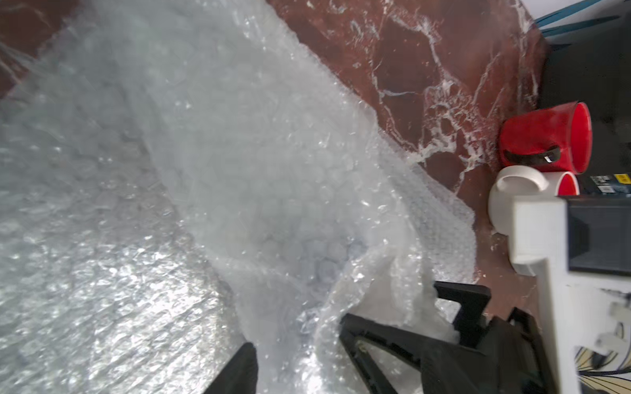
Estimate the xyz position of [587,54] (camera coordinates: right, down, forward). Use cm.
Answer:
(42.7, -21.0, 38.2)

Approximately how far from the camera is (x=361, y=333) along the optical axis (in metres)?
0.14

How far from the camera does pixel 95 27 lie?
0.16 meters

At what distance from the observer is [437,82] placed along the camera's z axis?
0.998 feet

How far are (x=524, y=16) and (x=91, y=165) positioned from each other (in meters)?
0.58

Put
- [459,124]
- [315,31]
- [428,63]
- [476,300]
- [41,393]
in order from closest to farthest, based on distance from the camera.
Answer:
[41,393]
[476,300]
[315,31]
[428,63]
[459,124]

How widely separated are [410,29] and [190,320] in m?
0.32

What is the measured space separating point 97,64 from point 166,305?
135 millimetres

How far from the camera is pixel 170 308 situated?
0.17m

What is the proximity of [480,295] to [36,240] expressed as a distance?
0.849ft

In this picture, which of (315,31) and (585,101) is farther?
(585,101)

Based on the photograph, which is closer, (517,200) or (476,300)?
(517,200)

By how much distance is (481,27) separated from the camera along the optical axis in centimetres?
34.6

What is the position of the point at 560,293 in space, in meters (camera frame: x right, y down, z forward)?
(0.111, 0.041, 0.110)

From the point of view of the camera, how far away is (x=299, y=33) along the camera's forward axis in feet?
0.72

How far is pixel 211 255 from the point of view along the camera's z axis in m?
0.18

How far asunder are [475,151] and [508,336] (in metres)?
0.27

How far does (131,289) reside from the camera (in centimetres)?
16.0

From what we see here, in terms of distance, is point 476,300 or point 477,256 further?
point 477,256

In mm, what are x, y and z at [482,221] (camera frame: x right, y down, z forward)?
(239, 32, 359)

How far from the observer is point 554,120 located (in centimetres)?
31.1

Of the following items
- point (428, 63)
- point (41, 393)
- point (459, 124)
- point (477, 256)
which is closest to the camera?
point (41, 393)

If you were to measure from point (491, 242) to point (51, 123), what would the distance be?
46.7 centimetres
